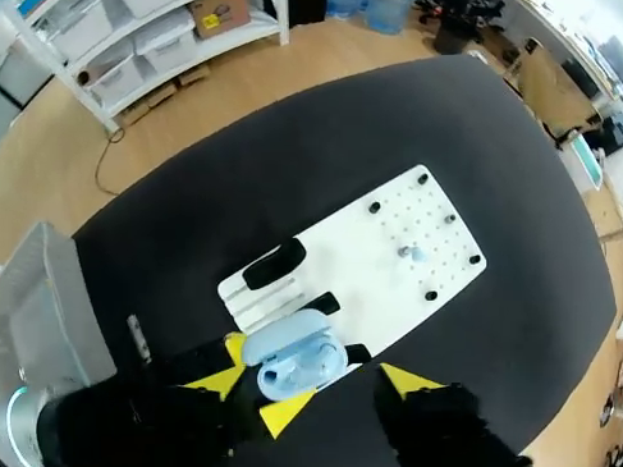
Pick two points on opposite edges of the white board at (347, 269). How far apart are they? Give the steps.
Real span ~ 15.5 cm
Opposite edges: (319, 223), (392, 341)
Apparent span = sqrt((392 - 319)**2 + (341 - 223)**2) = 139 px
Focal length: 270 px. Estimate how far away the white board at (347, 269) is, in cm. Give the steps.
Depth = focal length * real span / apparent span = 270 * 15.5 / 139 = 30.1 cm
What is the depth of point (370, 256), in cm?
29.7
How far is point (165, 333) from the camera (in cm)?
27.7
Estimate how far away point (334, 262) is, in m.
0.293
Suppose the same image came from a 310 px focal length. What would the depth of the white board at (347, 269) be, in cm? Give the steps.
Depth = focal length * real span / apparent span = 310 * 15.5 / 139 = 34.6 cm
